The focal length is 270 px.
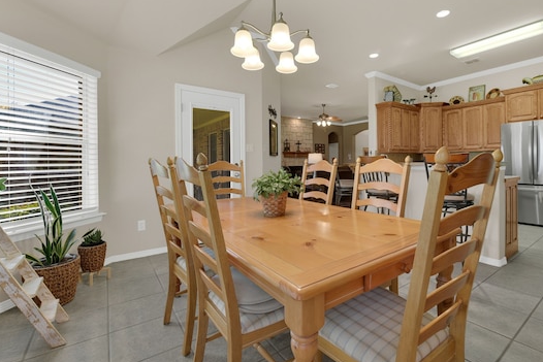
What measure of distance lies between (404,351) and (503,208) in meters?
2.60

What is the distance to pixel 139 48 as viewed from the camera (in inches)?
122

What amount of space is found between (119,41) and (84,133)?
3.39 feet

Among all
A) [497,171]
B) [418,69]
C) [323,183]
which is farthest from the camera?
[418,69]

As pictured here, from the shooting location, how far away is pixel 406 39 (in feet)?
12.0

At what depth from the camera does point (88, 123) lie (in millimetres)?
2904

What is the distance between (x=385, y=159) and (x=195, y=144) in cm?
255

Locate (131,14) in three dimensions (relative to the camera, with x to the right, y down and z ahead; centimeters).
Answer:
(-135, -162, 268)

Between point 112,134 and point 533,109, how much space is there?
6.09 metres

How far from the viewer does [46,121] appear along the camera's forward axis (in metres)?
2.55

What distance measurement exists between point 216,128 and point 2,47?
2.04 m

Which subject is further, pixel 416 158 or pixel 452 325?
pixel 416 158

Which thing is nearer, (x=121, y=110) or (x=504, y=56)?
(x=121, y=110)

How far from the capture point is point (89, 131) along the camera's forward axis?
2912 millimetres

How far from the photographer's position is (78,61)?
107 inches

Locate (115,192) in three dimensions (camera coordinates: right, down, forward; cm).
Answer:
(-169, 11, 314)

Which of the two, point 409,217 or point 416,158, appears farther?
point 416,158

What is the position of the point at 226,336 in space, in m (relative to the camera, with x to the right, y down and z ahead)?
(-0.17, 0.62, 1.15)

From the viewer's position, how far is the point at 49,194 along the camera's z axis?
261 cm

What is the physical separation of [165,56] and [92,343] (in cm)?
290

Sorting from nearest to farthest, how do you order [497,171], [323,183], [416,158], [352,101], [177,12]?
[497,171], [323,183], [177,12], [416,158], [352,101]

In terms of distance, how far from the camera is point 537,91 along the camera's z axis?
4023 millimetres

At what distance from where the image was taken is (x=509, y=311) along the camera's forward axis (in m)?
1.84
